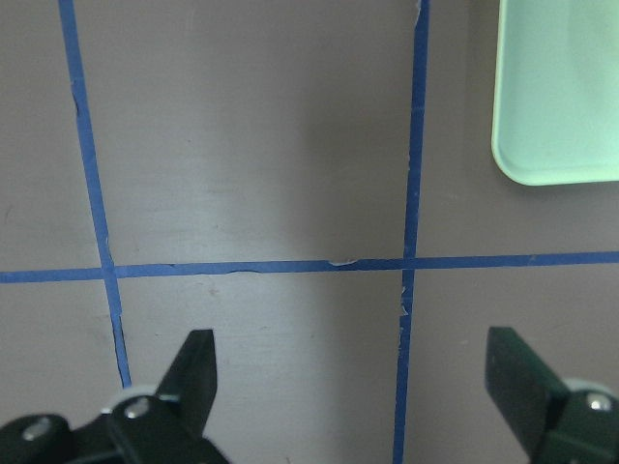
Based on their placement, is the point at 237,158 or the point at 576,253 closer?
the point at 237,158

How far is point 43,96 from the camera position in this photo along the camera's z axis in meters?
0.322

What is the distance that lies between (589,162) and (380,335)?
212mm

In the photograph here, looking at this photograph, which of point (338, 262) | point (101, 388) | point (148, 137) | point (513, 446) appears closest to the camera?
point (148, 137)

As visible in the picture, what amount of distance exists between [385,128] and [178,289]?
207mm

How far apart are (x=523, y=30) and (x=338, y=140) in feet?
0.489

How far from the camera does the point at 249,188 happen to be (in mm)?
345

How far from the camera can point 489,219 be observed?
0.357 meters

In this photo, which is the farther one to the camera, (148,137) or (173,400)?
(148,137)

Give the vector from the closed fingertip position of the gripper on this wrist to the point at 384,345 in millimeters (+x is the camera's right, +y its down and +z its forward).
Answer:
(46, 60, 227)

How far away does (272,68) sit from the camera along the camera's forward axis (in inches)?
12.60

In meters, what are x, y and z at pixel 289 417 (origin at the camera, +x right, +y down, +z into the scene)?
(-0.025, 0.167, 0.404)

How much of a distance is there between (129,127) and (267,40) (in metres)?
0.118

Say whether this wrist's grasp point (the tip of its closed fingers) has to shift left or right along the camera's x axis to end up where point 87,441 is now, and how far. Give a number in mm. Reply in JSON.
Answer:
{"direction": "left", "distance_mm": 61}

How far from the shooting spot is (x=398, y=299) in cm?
37.5

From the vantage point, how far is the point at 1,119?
0.325 meters

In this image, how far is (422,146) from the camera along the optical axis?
1.111 feet

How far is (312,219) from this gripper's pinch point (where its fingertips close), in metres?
0.200

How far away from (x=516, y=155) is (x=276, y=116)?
18.2 centimetres

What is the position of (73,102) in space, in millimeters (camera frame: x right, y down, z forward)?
(-175, -91, 324)

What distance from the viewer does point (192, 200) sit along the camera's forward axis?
13.64 inches

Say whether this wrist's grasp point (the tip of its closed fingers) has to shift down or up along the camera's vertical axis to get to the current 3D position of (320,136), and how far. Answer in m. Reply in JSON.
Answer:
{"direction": "up", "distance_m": 0.108}

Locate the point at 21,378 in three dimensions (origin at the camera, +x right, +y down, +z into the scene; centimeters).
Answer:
(-25.5, 12.8, 38.8)

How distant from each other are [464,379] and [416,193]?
0.176 metres

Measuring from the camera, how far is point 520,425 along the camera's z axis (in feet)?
0.392

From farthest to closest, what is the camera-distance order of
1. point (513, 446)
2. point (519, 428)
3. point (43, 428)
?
point (513, 446) > point (519, 428) > point (43, 428)

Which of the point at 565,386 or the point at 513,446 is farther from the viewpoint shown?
the point at 513,446
